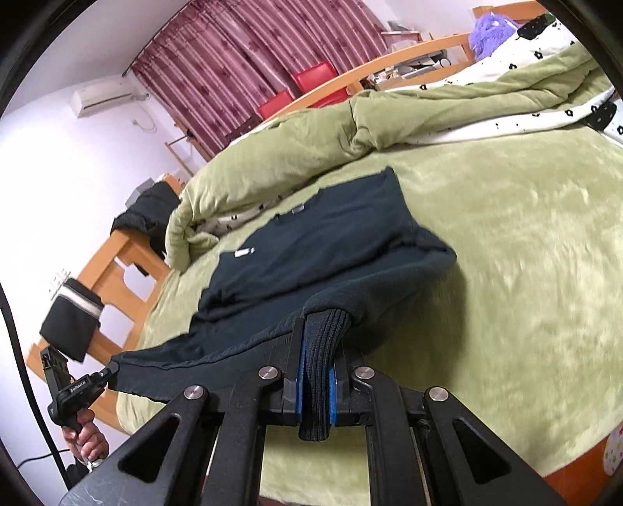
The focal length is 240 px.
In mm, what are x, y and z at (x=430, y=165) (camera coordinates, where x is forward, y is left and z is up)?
(444, -246, 216)

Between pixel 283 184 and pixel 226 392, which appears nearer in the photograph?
pixel 226 392

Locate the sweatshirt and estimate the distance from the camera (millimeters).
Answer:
[311, 241], 447 millimeters

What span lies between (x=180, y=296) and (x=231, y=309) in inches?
17.83

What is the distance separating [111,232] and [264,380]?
121.9cm

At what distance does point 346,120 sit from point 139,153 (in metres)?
2.18

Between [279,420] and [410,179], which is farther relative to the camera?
[410,179]

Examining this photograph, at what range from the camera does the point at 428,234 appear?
0.986ft

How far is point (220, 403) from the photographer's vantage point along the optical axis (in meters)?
0.07

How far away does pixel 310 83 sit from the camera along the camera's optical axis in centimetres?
169.0

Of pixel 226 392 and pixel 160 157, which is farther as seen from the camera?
pixel 160 157

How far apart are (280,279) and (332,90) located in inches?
36.02

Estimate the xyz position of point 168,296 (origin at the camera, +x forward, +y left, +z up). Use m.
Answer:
(0.885, 0.636, -0.132)

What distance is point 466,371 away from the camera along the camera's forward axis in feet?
0.59

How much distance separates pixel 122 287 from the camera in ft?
2.60

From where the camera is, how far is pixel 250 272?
50.1cm

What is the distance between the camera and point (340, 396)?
7.3cm

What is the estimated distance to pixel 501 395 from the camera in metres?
0.14
